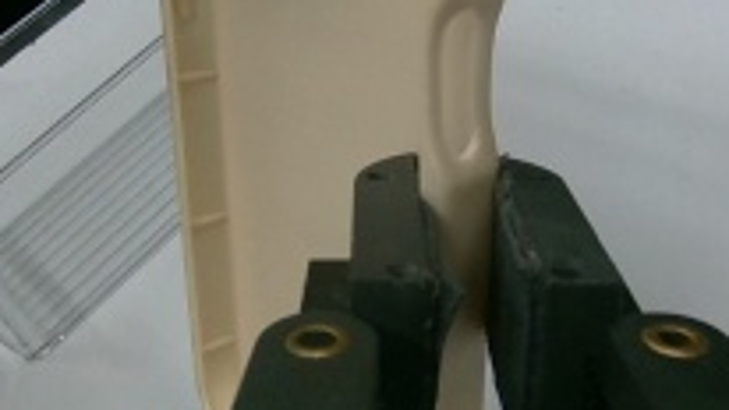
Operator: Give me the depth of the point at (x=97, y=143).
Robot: approx. 15.6 inches
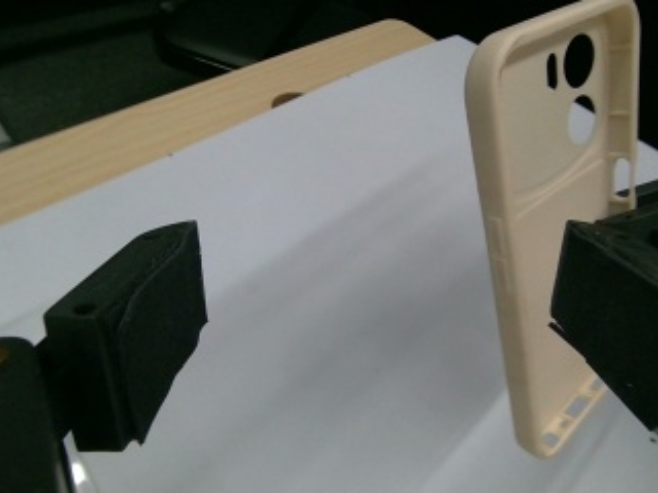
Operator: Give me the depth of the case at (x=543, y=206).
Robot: approx. 6.3 inches
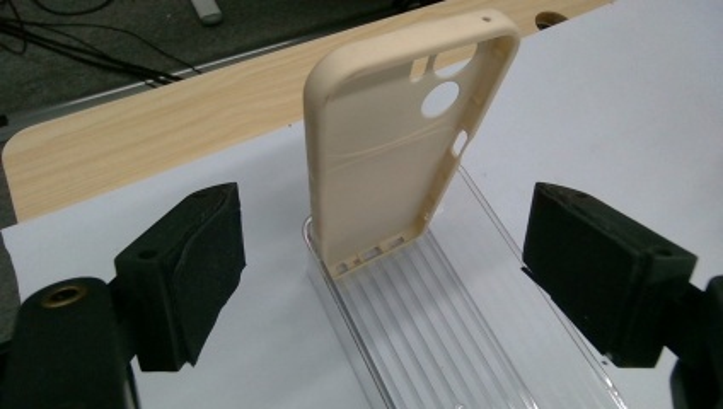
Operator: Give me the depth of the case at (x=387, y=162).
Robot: approx. 6.8 inches
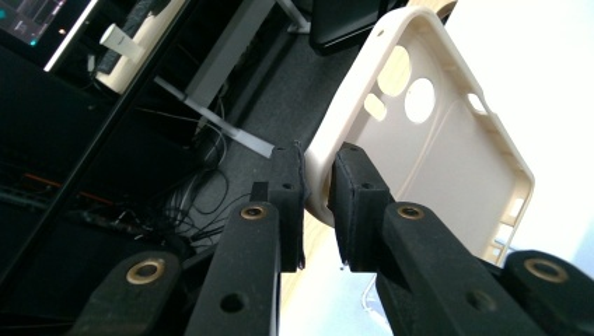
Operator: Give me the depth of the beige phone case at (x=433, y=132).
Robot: approx. 6.5 inches
